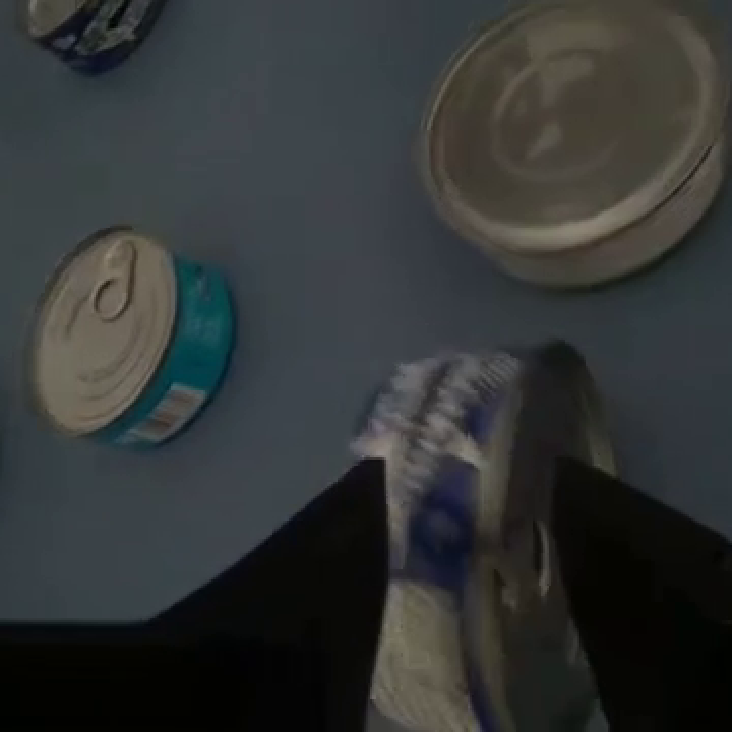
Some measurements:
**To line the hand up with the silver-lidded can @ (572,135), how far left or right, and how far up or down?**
right by 1.4in, then up by 2.1in

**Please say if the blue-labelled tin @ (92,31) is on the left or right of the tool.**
left

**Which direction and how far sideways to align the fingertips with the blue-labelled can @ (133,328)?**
left by 4.4in

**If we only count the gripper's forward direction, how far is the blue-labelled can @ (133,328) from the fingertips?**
~5.5in

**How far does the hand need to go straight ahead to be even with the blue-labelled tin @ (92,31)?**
~11.1in

